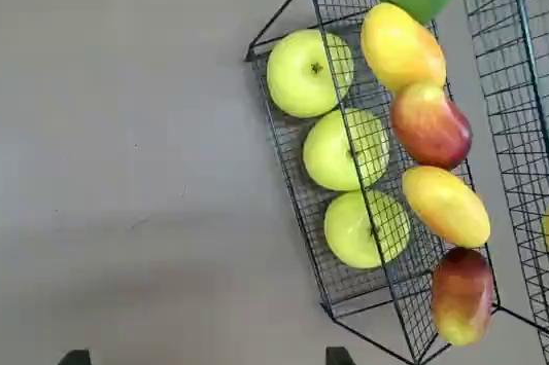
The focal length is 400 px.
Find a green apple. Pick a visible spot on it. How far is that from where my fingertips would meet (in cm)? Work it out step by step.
Where the fingertips would meet: at (212, 351), depth ≈ 15.6 cm
Green apple: at (328, 148), depth ≈ 50.3 cm
Forward = object depth − fingertip depth = 50.3 − 15.6 = 34.7 cm
Right of the fingertips ≈ 12.7 cm
Down from the fingertips ≈ -13.4 cm
Distance = √(forward² + right² + down²) = √(34.7² + 12.7² + (-13.4)²) = 39.3 cm
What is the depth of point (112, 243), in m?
0.603
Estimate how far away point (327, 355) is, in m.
0.144
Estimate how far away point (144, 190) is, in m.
0.597
